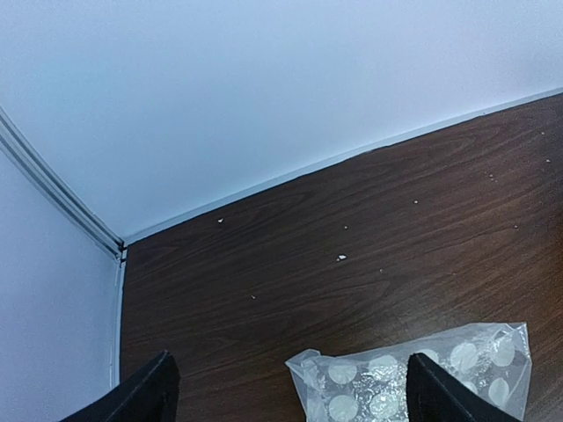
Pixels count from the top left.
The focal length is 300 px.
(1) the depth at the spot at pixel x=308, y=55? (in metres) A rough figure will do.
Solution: 0.38m
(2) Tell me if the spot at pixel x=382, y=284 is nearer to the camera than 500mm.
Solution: yes
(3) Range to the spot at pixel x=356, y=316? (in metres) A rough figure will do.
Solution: 0.33m
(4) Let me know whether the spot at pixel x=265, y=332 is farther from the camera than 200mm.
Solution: yes
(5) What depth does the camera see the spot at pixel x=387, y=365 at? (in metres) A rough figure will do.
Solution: 0.26m
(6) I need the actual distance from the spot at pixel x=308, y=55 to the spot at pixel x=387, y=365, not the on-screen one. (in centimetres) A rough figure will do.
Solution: 41cm
